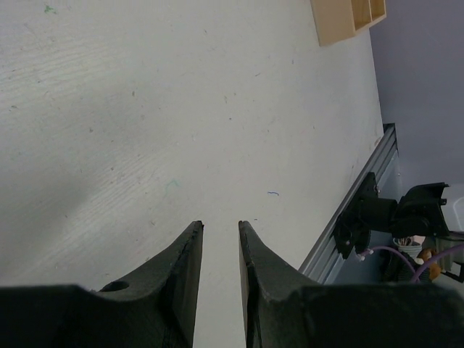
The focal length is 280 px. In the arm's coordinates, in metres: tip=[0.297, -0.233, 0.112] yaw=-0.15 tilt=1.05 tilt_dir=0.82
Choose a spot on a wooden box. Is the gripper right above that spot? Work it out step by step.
Wooden box: at (338, 18)
Going straight down, the gripper lands at: (132, 202)
Gap right in the image ≈ 0.291 m
Gap up in the image ≈ 0.237 m
Image right, in the arm's axes = (cos(yaw), sin(yaw)) = (cos(-0.15), sin(-0.15)) = (0.989, -0.149)
Image up, in the arm's axes = (-sin(yaw), cos(yaw)) = (0.149, 0.989)
Move = gap right × image right + gap up × image up = 0.291 × (0.989, -0.149) + 0.237 × (0.149, 0.989) = (0.323, 0.191) m
Goal = tip + move = (0.297, -0.233) + (0.323, 0.191) = (0.620, -0.042) m
Distance to move = √(0.323² + 0.191²) = 0.375 m
Lined up (within 0.02 m)? 0.375 ≥ 0.02, so no
